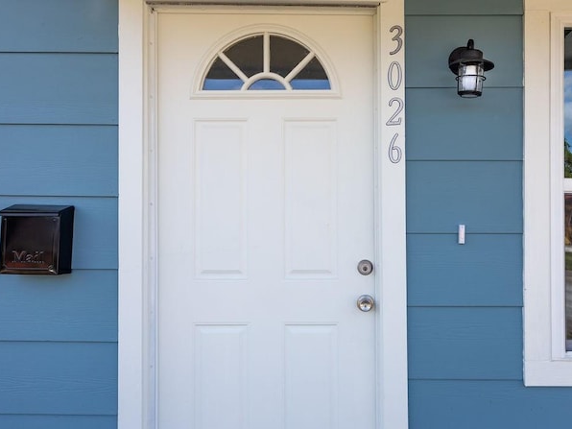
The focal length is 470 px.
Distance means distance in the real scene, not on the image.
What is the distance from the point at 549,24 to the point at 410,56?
58cm

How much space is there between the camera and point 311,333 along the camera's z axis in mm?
1982

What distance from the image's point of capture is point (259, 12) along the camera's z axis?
196 centimetres

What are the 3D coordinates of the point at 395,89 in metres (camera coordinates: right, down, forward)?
(0.44, -0.50, 1.89)

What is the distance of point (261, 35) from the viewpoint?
198 centimetres

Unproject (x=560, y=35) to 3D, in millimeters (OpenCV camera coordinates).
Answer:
(1115, -727, 1913)

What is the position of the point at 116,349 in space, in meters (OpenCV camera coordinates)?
(-0.68, 0.54, 1.89)

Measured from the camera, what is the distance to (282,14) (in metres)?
1.97

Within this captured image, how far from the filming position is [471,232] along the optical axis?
75.4 inches

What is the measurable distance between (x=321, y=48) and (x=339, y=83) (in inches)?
6.7

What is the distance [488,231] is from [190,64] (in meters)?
1.41

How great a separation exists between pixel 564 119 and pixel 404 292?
0.99 m

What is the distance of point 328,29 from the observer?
1979 mm

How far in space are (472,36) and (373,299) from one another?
1.15m

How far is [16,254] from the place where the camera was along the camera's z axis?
5.93 feet

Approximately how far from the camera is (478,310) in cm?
192

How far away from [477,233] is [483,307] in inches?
11.9

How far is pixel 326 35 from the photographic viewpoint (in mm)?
1980
